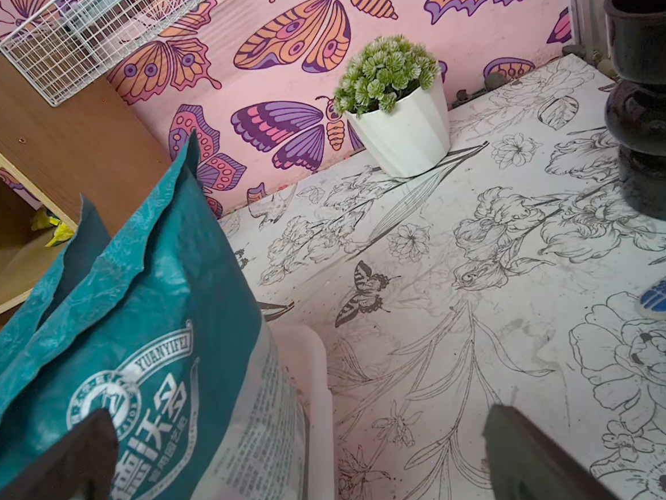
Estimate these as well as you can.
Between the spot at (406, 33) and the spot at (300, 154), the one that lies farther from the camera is the spot at (300, 154).
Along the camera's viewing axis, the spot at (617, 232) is 37.8 centimetres out.
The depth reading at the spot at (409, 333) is 40.9 centimetres.
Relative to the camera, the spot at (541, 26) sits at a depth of 59.3 centimetres.
